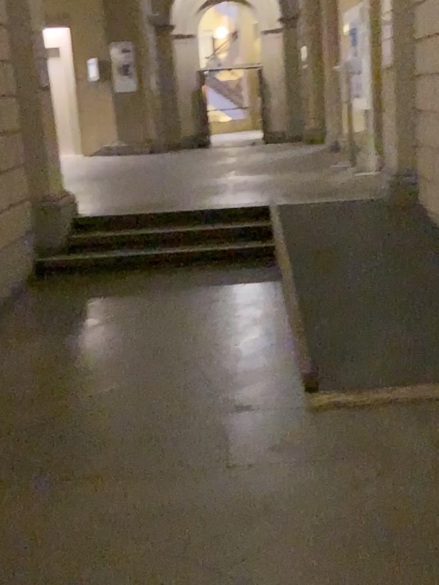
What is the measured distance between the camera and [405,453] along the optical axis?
3.44 metres

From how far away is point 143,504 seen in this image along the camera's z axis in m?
3.20

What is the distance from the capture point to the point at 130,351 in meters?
5.03

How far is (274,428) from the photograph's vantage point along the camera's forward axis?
12.5ft

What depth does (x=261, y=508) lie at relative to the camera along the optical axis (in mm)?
3096

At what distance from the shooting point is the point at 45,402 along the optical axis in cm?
437

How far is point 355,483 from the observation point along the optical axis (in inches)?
127

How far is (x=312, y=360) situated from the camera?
4.35 meters
